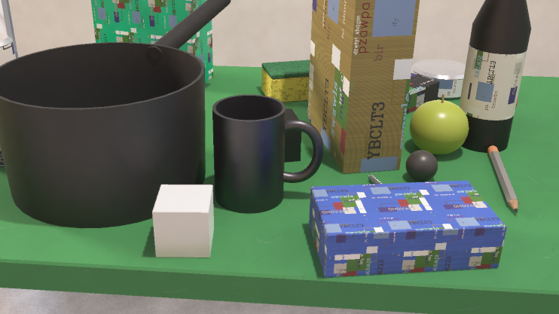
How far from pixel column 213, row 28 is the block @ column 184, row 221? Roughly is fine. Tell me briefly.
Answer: About 79 centimeters apart.
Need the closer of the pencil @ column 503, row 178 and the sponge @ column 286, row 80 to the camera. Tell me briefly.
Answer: Closer: the pencil
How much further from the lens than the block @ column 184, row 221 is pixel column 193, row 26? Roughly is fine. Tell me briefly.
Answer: By about 22 centimeters.
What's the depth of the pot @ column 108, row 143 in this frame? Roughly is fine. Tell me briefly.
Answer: Estimated at 50 centimeters.
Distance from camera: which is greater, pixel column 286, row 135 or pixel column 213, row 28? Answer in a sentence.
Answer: Pixel column 213, row 28, it's more distant.
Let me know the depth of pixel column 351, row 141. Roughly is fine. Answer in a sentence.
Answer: It's roughly 62 centimeters from the lens.
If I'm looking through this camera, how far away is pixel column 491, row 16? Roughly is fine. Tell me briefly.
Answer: 64 centimeters or so.
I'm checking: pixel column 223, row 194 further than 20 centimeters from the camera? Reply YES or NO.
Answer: YES
